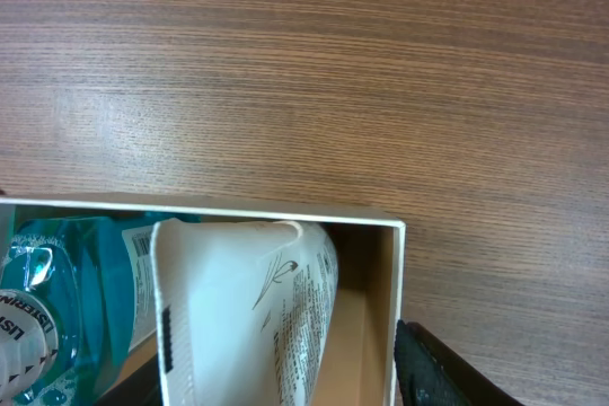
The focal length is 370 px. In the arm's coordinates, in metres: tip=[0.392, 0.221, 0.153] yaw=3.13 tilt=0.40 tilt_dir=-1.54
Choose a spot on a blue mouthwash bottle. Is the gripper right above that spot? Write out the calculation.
Blue mouthwash bottle: at (76, 264)
Going straight down, the gripper lands at: (319, 246)
Gap right in the picture ≈ -0.087 m
Gap up in the picture ≈ 0.011 m (measured in the arm's xy plane; from this camera angle, the point appears below the landing spot)
Picture right, in the arm's axes = (cos(yaw), sin(yaw)) = (cos(3.13), sin(3.13)) = (-1.000, 0.012)
Picture up, in the arm's axes = (-sin(yaw), cos(yaw)) = (-0.012, -1.000)
Move = gap right * picture right + gap up * picture up = -0.087 * (-1.000, 0.012) + 0.011 * (-0.012, -1.000) = (0.087, -0.012) m
Goal = tip + move = (0.392, 0.221) + (0.087, -0.012) = (0.479, 0.209) m
Distance to move = sqrt(0.087^2 + (-0.012)^2) = 0.088 m
Lined up (within 0.02 m)? 0.088 >= 0.02, so no
